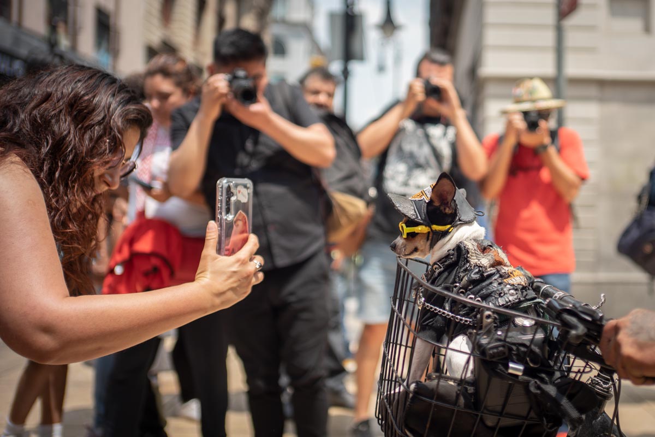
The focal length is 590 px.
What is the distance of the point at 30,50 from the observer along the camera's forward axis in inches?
379

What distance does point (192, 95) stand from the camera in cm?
356

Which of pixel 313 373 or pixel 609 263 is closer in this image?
pixel 313 373

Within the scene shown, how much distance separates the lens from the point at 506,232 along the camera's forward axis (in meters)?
3.48

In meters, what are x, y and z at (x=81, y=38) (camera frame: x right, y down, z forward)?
(-4.44, -3.24, 10.71)

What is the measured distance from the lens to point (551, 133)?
11.9 ft

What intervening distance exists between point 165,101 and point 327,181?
1.05 meters

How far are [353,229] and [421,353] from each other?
202 centimetres

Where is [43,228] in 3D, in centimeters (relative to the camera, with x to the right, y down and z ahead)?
(-66, 2, 138)

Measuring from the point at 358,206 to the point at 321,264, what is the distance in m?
0.57

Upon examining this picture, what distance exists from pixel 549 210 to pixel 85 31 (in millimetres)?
9669

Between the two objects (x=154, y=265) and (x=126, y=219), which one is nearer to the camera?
(x=154, y=265)

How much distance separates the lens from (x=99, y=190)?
1.83 meters

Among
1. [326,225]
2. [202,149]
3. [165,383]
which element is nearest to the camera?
[202,149]

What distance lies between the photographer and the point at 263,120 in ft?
8.93

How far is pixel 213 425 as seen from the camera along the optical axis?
285 centimetres

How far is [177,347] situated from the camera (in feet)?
12.8

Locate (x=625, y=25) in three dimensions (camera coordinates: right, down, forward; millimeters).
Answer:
(4304, -2784, 8570)

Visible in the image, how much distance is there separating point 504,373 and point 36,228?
1.08 m

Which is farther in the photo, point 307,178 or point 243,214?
point 307,178

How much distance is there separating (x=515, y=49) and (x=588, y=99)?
50.5 inches

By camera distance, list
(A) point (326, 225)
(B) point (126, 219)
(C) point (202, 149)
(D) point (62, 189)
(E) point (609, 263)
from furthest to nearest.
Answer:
(E) point (609, 263), (B) point (126, 219), (A) point (326, 225), (C) point (202, 149), (D) point (62, 189)

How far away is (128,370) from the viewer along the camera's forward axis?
286cm
